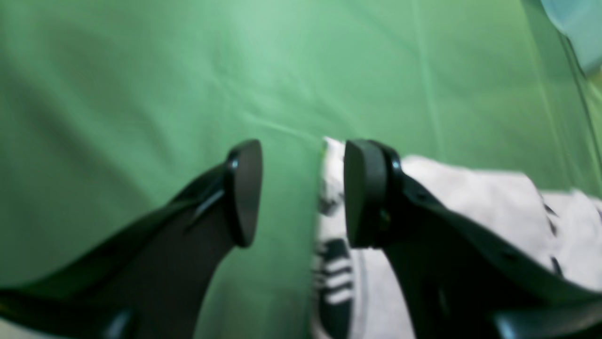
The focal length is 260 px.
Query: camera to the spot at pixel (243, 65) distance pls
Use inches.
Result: about 9.4 in
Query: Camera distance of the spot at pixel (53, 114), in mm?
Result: about 178 mm
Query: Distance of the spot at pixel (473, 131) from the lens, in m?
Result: about 0.320 m
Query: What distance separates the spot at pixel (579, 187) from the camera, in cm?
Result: about 35.2 cm
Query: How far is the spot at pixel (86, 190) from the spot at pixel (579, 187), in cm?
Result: about 56.3 cm
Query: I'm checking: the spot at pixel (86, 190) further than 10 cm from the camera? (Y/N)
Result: Y
